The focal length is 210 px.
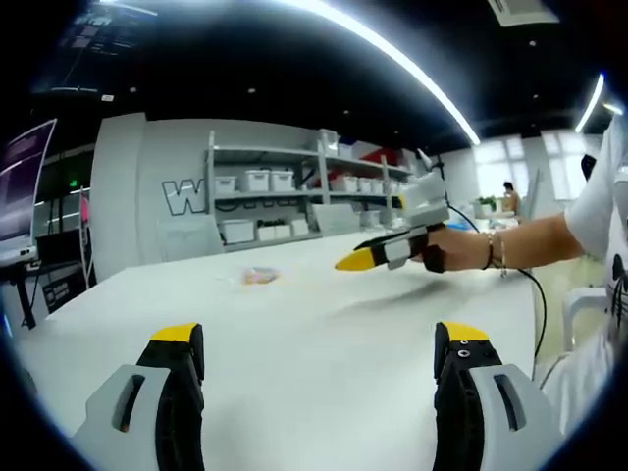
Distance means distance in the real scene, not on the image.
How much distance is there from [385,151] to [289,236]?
3712mm

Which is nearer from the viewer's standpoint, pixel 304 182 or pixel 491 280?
pixel 491 280

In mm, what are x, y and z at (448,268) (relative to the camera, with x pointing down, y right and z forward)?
(48, 198, 268)

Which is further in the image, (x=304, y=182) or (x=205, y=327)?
(x=304, y=182)

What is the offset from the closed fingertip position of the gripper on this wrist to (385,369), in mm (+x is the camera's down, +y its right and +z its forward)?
(57, 57, 12)

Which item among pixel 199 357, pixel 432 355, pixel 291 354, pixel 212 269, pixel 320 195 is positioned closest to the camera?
pixel 199 357

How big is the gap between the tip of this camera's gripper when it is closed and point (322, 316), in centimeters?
14.6

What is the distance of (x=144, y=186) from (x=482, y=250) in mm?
3248

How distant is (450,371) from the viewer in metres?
0.056

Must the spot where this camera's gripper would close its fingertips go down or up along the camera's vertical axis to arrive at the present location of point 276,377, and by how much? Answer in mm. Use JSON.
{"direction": "down", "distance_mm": 67}

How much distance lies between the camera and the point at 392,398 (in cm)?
10.2

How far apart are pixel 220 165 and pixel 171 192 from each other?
81.4 cm

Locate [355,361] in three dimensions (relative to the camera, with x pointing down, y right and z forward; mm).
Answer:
(108, 32, 155)

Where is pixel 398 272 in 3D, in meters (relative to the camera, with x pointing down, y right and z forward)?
(0.075, 0.171, 0.413)

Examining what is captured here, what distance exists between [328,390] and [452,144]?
6509mm

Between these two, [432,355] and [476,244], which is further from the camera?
[476,244]

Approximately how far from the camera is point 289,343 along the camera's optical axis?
196 mm

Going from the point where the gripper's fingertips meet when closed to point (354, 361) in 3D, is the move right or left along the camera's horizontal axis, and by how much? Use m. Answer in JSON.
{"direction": "right", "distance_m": 0.034}

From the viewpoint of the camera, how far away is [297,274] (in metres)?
0.502

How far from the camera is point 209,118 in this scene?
265.8 centimetres

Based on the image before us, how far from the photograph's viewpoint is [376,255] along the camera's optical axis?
25.8 centimetres

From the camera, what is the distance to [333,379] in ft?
0.444

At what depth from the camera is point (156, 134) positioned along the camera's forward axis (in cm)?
210.4

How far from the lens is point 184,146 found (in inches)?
94.44

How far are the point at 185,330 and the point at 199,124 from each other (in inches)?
139.21

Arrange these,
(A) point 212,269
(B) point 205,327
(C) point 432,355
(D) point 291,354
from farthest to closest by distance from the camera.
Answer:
(A) point 212,269 → (B) point 205,327 → (D) point 291,354 → (C) point 432,355

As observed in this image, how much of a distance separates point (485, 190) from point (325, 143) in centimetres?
455.6
